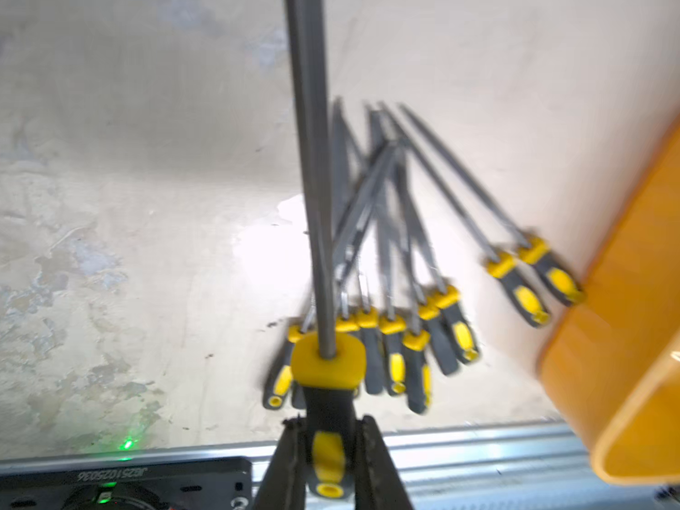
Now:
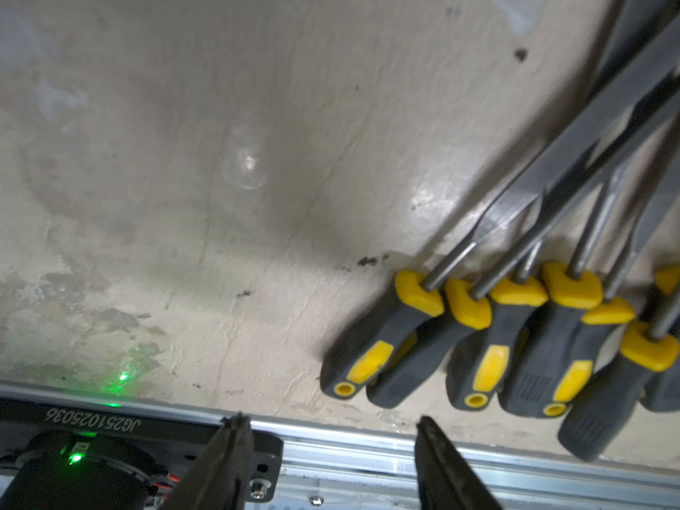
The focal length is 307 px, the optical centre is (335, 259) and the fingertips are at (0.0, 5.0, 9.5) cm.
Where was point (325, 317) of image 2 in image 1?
[257, 360]
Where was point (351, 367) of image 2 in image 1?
[275, 385]
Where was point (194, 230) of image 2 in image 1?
[178, 326]
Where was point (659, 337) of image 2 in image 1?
[417, 333]
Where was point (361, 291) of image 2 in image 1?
[273, 341]
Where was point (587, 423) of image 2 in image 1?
[417, 393]
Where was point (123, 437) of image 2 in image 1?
[136, 481]
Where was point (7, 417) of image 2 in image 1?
[49, 484]
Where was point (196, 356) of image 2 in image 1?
[183, 405]
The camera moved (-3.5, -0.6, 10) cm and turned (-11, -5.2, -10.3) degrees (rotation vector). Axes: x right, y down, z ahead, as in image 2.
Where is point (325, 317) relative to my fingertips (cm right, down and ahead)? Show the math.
In image 1: (257, 360)
Lens distortion: small, but non-square pixels can throw off triangulation
Depth by eye ≈ 11.6 cm
Right of the camera ≈ -0.4 cm
Down from the camera ≈ 2.0 cm
Offset = (right, down, depth) - fingertips = (-0.4, 2.0, 11.6) - (0.0, 5.0, 9.5) = (-0.4, -3.0, 2.1) cm
If I closed now, would that point be between the fingertips? no
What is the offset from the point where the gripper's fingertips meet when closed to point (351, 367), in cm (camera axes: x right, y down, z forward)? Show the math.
In image 1: (275, 385)
Lens distortion: small
Without the rotation = (275, 385) rotated by (11, 5.2, 10.3) degrees = (291, 310)
Shift in x = 291 - 351 = -60 px
Pixels from centre = 291 - 335 = -44 px
Depth = (focal length × move right - pixels from centre × move ahead) / shift = (307 × (-3.5) - (-44) × 10) / (-60) = (-1074.5 - (-440)) / (-60) = -634.5 / (-60) = 10.6 cm
Right of the camera ≈ 0.6 cm
Down from the camera ≈ 3.5 cm
Offset = (right, down, depth) - fingertips = (0.6, 3.5, 10.6) - (0.0, 5.0, 9.5) = (0.6, -1.5, 1.1) cm
If I closed now, would that point be between the fingertips? no
